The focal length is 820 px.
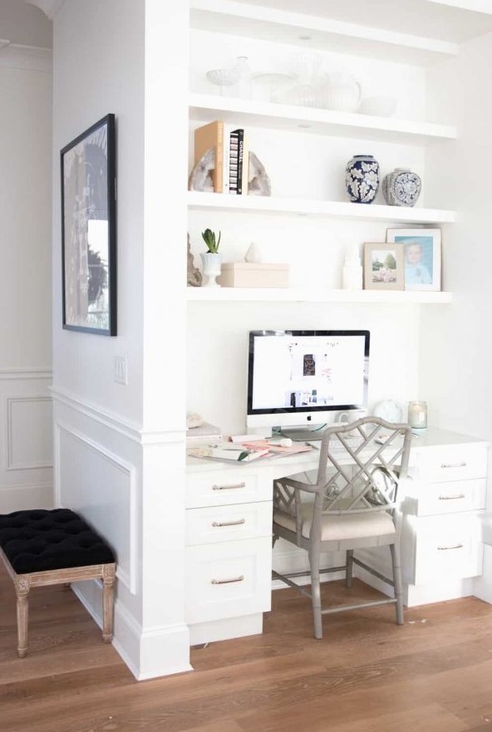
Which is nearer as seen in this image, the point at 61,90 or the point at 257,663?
the point at 257,663

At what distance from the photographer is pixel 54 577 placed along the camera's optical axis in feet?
10.2

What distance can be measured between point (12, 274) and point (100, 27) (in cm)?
190

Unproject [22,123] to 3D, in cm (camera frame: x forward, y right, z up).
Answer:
(477, -130, 141)

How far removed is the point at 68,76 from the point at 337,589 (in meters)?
2.71

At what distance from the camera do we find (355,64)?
3.96 m

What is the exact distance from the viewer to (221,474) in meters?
3.22

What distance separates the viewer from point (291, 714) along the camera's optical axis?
2752 millimetres

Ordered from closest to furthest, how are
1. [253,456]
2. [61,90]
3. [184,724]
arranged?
[184,724] < [253,456] < [61,90]

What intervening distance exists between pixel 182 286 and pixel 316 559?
124 cm

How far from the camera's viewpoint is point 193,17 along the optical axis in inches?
138

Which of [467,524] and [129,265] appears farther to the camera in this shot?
[467,524]

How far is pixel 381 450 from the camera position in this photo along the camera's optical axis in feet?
10.8

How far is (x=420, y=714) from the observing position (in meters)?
2.77

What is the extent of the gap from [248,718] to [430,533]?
1.33 metres

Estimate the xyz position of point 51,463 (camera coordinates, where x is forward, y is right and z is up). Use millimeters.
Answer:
(5012, -1183, -593)

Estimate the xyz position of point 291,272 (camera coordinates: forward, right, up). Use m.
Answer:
(3.91, 0.22, 0.45)

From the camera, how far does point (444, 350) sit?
13.4 ft

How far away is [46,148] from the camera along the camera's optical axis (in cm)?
485

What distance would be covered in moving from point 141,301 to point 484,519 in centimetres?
147

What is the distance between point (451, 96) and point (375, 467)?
6.03ft

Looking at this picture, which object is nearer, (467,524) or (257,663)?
(257,663)

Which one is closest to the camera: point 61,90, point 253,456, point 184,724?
point 184,724
